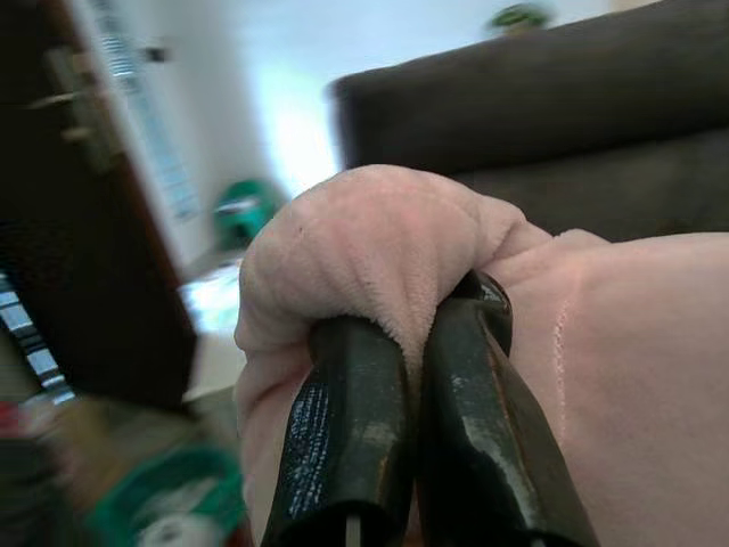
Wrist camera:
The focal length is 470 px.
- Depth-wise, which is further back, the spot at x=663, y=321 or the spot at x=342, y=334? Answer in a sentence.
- The spot at x=663, y=321 sits farther back.
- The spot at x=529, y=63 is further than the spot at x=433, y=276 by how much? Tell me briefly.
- Around 0.692 m, I think.
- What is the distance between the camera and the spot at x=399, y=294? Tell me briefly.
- Roughly 0.074 m.
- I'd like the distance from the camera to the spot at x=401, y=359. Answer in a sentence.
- I'd estimate 0.068 m.
